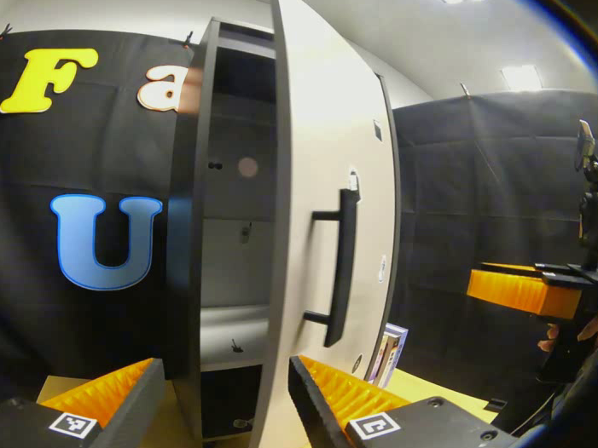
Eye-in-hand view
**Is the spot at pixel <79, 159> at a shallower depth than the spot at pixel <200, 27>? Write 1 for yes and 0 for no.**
1

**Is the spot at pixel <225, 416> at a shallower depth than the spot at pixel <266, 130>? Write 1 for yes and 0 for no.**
1

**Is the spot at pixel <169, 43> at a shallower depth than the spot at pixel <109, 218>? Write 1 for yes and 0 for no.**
0

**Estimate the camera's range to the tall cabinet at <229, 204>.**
63.8 centimetres

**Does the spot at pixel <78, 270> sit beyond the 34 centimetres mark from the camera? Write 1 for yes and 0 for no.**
1

